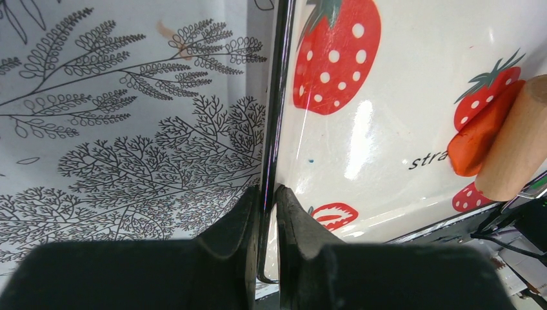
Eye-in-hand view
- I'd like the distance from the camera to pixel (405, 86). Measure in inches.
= 5.7
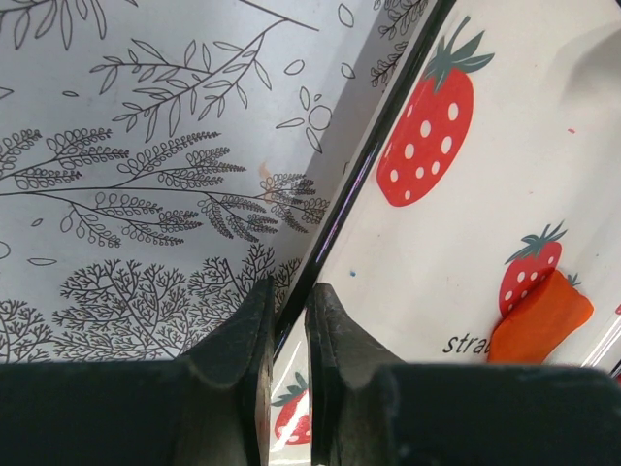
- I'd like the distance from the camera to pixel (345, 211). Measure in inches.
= 5.9
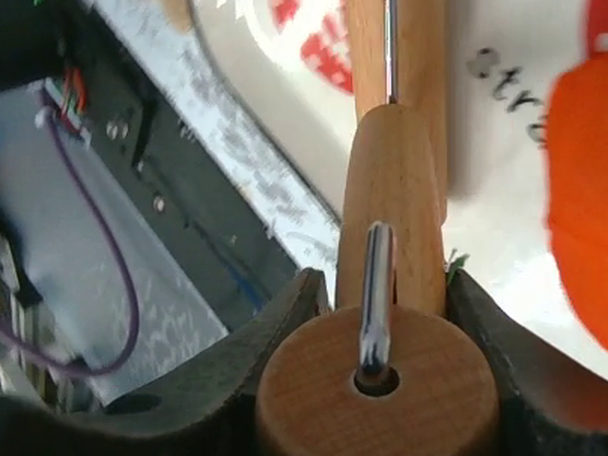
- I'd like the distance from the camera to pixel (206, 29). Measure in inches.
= 12.6
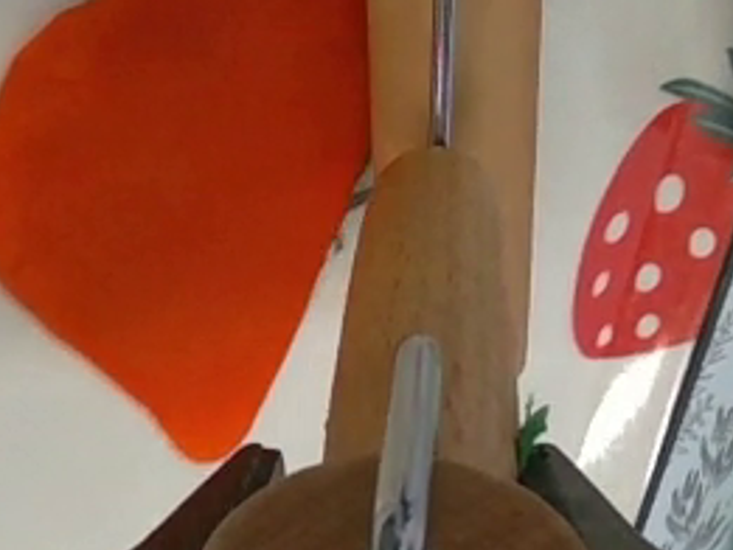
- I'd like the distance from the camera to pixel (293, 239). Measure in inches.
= 9.4
